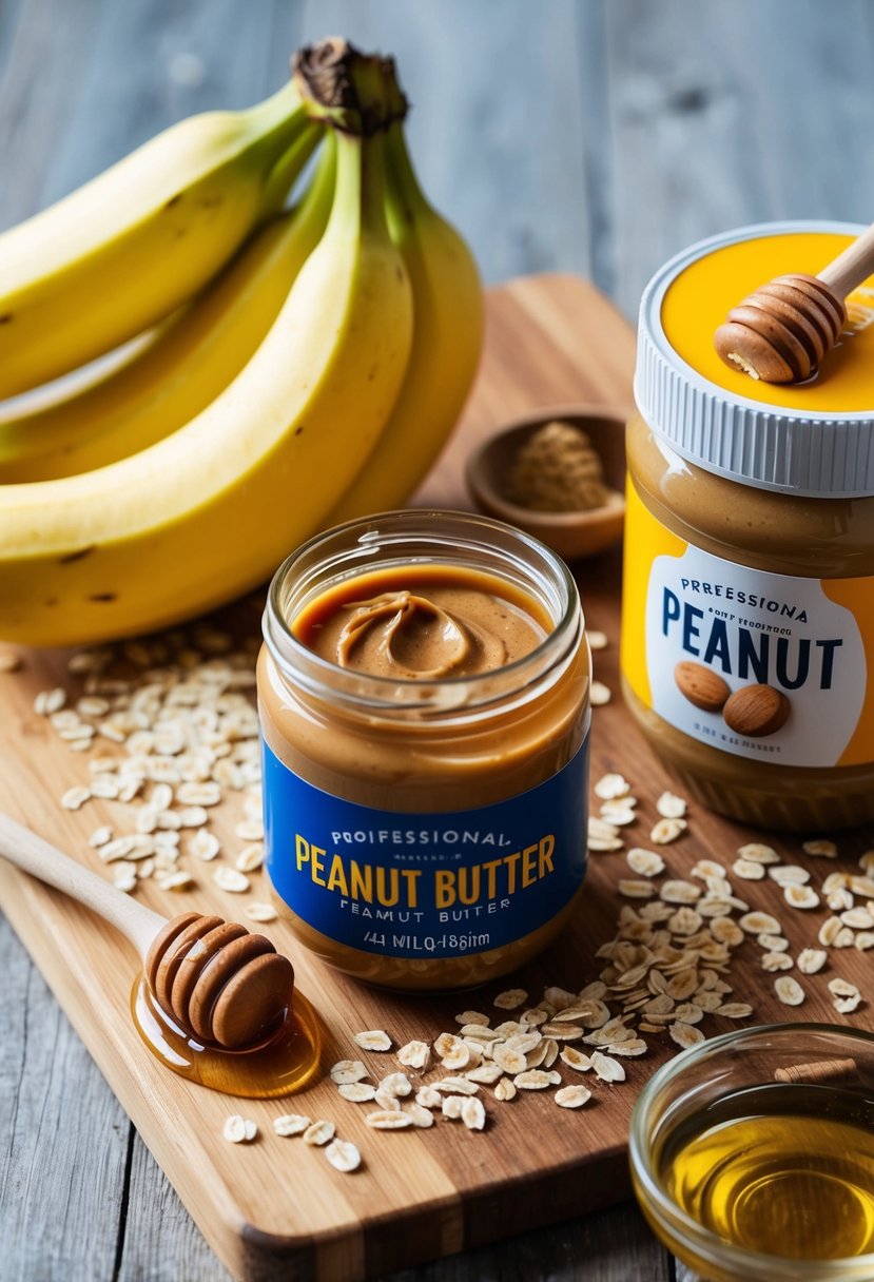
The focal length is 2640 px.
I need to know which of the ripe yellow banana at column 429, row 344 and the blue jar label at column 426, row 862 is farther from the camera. ripe yellow banana
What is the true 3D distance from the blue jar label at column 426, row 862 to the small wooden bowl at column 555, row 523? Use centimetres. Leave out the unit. 17.1
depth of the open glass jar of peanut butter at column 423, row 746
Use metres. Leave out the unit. 0.569
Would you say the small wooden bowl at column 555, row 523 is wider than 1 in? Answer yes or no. yes
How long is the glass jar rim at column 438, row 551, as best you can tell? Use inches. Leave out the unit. 2.7
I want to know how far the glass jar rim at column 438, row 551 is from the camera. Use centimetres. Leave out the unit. 62.4
